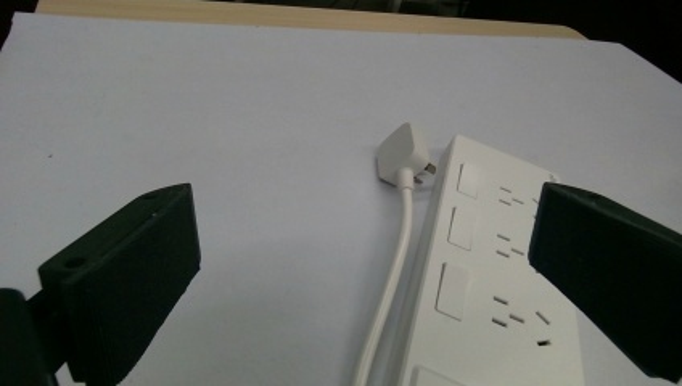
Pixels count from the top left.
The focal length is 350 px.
Q1. Could you tell me the width of the plug at pixel column 404, row 158 in cm?
A1. ~3.6 cm

Q2. Looking at this photo, what's the depth of the plug at pixel column 404, row 158 in cm?
A2. ~23.6 cm

